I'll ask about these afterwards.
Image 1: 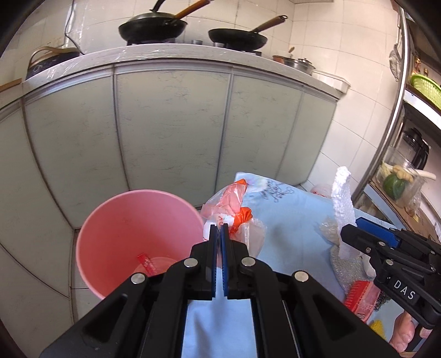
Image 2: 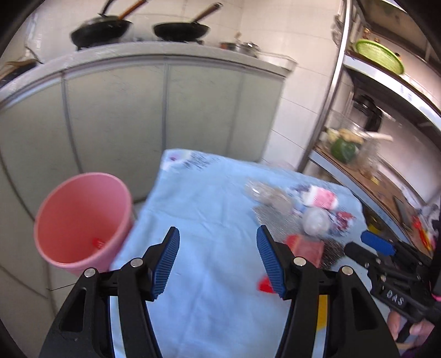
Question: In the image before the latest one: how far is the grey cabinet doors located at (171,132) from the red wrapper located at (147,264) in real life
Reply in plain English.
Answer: Estimated: 437 millimeters.

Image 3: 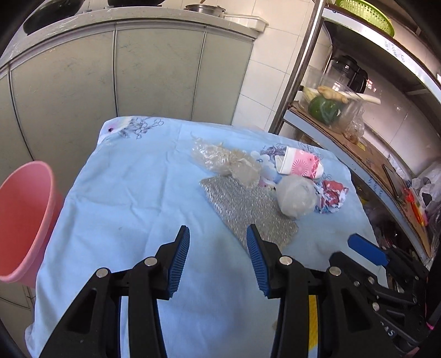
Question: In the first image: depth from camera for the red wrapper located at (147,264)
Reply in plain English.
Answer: I'd estimate 371 millimeters.

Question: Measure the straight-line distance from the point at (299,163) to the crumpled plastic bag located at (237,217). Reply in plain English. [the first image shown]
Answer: I'd say 1025 millimeters.

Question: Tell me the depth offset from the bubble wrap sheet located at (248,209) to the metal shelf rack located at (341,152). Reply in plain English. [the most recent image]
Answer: The gap is 192 millimeters.

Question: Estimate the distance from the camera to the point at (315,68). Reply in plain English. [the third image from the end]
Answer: 654 millimeters, roughly.

